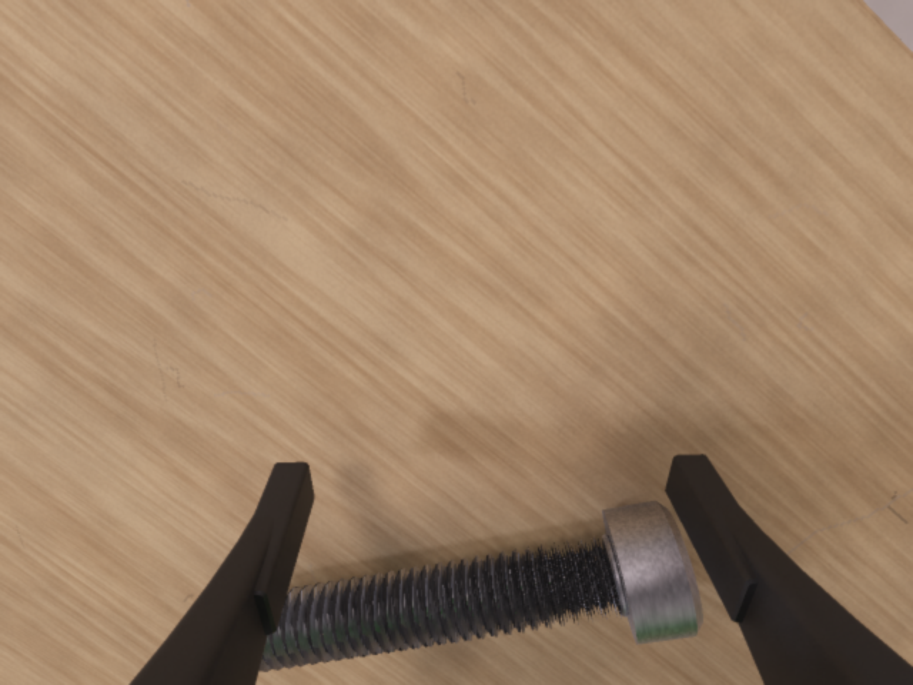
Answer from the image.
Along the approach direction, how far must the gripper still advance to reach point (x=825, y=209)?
about 2.4cm
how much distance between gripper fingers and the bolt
about 3.1cm
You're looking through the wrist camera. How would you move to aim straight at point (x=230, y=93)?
left: 6.0cm; up: 7.9cm
